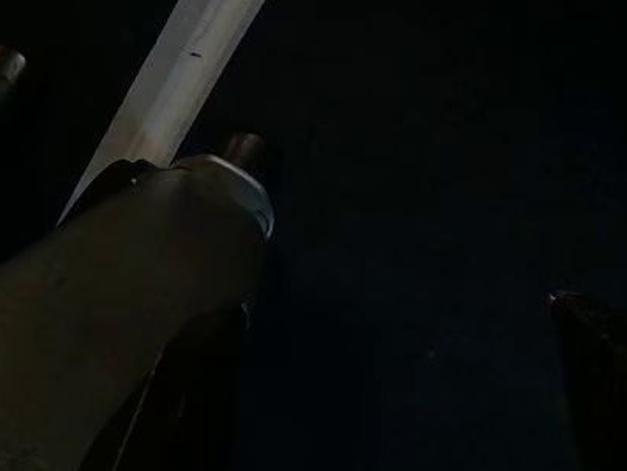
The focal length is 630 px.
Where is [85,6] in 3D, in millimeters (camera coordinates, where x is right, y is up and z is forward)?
(-210, 211, 581)

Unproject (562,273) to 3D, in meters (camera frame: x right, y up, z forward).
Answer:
(0.281, -0.043, 0.693)

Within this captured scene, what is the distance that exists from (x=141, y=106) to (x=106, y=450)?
0.573m

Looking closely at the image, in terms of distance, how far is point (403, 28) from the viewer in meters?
0.611

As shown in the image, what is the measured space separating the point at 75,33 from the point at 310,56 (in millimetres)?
221

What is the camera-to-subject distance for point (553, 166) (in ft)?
2.165

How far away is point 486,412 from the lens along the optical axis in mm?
730

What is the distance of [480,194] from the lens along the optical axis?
2.172 feet

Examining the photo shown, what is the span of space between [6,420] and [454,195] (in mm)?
596

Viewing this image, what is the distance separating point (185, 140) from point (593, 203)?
442 millimetres

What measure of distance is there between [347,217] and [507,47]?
239 mm

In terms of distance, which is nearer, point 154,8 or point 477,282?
point 154,8

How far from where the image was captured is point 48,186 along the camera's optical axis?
62.5 centimetres

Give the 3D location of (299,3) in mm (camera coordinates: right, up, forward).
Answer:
(-13, 222, 597)

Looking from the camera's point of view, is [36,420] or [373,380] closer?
[36,420]

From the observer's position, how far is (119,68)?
1.967 ft

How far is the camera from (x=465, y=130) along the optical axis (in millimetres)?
643

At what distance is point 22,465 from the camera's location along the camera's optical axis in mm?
98

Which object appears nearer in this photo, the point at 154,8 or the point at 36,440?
the point at 36,440

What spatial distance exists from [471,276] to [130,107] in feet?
1.304

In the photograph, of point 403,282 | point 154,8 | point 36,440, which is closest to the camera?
point 36,440

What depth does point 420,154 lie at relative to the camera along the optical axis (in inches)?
25.44

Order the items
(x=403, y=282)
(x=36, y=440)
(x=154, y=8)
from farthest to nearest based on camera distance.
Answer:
(x=403, y=282) > (x=154, y=8) > (x=36, y=440)
